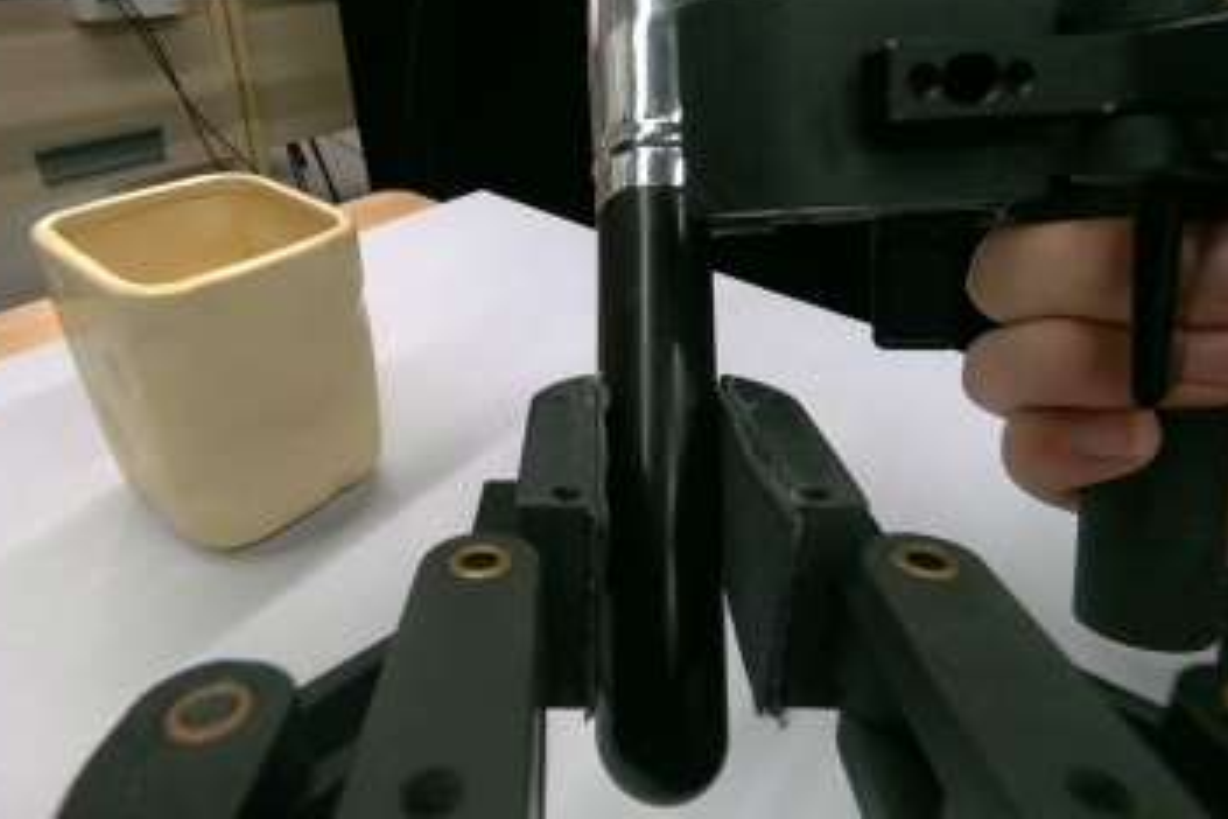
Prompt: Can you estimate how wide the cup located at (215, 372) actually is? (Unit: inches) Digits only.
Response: 3.8

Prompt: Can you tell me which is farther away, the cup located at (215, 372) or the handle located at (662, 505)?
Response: cup

